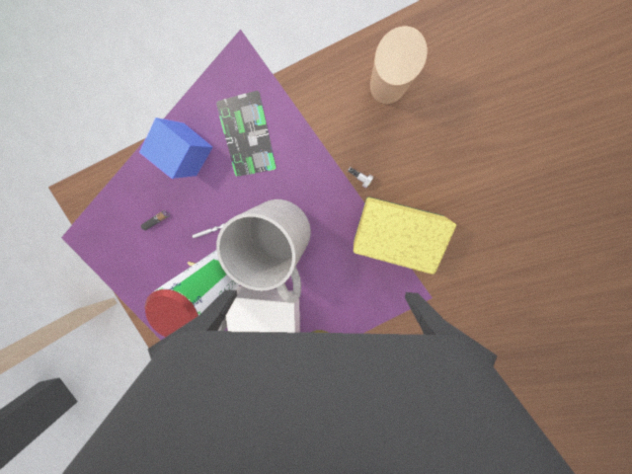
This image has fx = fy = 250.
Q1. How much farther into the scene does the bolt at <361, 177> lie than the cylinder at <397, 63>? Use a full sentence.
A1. Compared with the cylinder at <397, 63>, the bolt at <361, 177> is farther from the lens by 86 mm.

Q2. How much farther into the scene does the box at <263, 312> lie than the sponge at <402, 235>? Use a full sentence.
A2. Compared with the sponge at <402, 235>, the box at <263, 312> is farther from the lens by 68 mm.

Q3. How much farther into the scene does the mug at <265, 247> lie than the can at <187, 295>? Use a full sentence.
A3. Compared with the can at <187, 295>, the mug at <265, 247> is farther from the lens by 111 mm.

